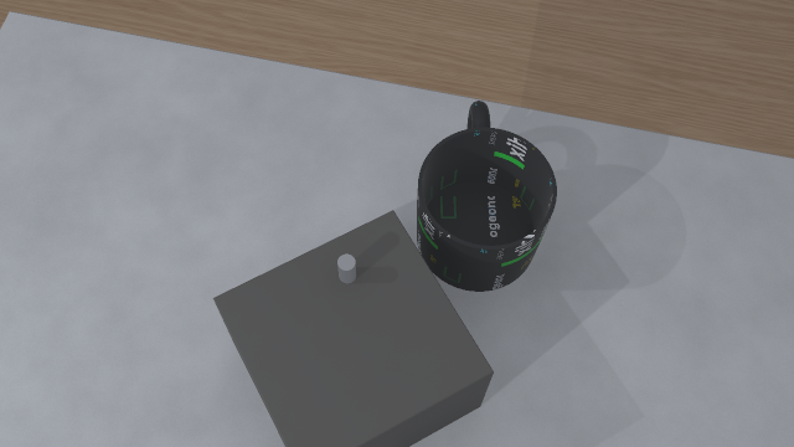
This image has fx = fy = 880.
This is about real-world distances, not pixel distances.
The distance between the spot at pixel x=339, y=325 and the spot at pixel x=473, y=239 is 11.5cm.
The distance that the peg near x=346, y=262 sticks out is 1.6cm.
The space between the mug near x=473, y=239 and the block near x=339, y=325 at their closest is 1.4cm.
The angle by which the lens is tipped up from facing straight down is 26 degrees.
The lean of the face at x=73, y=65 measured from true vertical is 90 degrees.
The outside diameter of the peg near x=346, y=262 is 0.8cm.
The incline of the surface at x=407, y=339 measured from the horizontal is 0 degrees.
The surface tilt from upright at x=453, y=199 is 90 degrees.
